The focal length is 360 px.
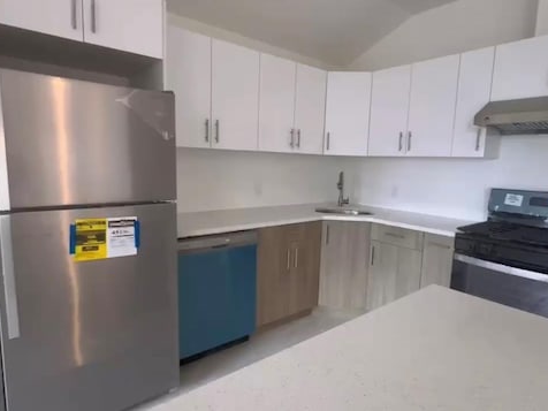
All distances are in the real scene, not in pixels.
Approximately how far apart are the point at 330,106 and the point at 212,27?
3.83 ft

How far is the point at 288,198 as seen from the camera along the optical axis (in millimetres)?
3470

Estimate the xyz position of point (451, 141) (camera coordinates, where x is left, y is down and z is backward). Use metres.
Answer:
(-1.33, -0.48, -2.64)

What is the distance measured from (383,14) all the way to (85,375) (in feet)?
10.8

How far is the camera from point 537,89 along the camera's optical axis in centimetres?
222

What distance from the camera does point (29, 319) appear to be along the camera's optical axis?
150 centimetres

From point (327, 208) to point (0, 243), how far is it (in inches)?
96.7

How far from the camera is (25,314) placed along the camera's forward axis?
4.90 feet

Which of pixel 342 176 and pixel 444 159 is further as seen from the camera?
pixel 342 176

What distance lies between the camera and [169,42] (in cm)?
220

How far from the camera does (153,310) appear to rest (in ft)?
6.10

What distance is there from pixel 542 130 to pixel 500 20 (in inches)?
37.1

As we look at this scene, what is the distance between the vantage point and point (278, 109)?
9.34ft

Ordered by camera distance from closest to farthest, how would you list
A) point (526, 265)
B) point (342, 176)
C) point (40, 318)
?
point (40, 318) < point (526, 265) < point (342, 176)

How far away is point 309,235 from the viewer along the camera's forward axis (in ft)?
9.49

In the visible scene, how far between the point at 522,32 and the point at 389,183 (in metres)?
1.52

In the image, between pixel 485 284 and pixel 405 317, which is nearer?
pixel 405 317

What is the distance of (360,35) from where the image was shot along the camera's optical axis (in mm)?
3223

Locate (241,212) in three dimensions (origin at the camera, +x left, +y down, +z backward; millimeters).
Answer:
(268, 56, -2941)

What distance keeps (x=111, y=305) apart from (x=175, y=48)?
1.55m

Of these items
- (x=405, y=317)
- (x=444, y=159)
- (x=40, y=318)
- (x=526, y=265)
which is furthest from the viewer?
(x=444, y=159)

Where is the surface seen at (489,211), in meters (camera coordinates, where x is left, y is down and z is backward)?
(-1.65, 0.04, -2.69)

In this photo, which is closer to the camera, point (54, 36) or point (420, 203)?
point (54, 36)
